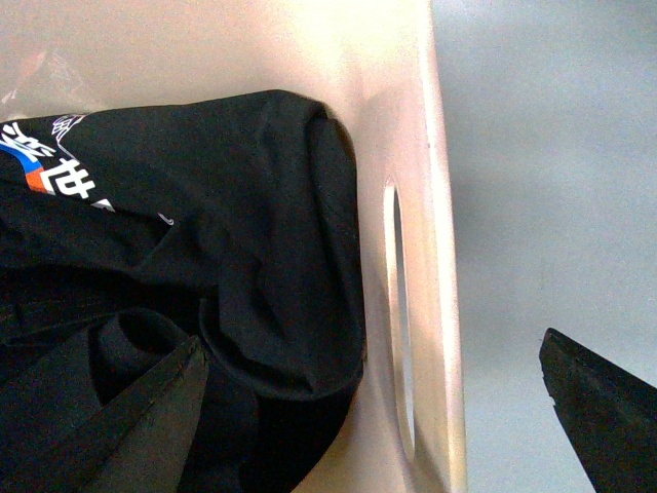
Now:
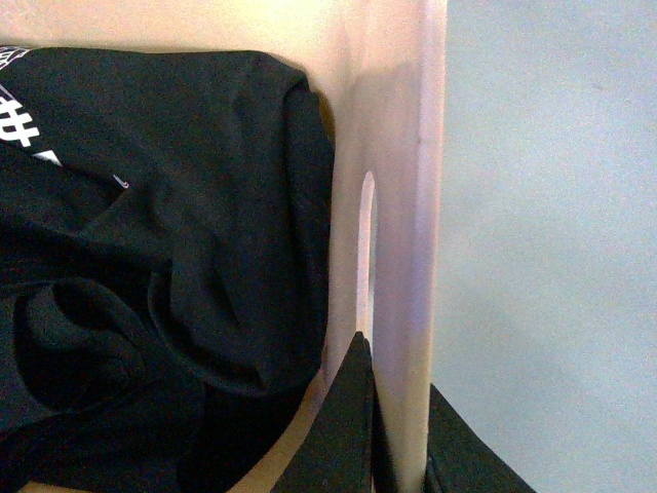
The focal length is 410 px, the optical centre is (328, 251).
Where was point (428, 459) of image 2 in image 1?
on the gripper
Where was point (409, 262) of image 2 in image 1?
moved
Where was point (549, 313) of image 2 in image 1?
hidden
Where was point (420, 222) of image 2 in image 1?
moved
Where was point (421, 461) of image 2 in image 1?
on the gripper
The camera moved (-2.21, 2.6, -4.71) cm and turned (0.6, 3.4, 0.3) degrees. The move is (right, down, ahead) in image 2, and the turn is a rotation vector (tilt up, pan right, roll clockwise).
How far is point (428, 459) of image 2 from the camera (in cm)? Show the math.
Same point in image 1: it moves with the camera, so can't triangulate
Depth by eye: about 6.3 cm
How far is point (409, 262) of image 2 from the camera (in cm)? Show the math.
Same point in image 1: it moved, so can't triangulate
Depth by eye: about 6.7 cm
